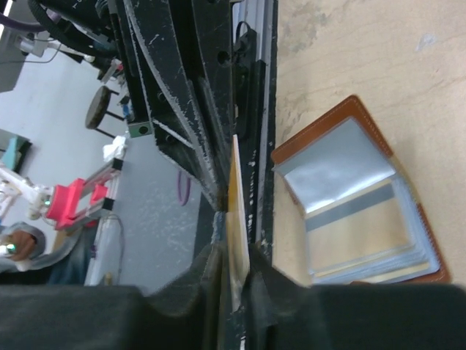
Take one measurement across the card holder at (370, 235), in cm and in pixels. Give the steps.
Physical size ≈ 9.5 cm
Opposite edges: (305, 227), (411, 184)
Apparent size = sqrt((411 - 305)^2 + (227 - 184)^2) = 114 px
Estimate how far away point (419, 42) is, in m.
0.28
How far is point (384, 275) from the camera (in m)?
0.23
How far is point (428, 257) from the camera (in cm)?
21.1
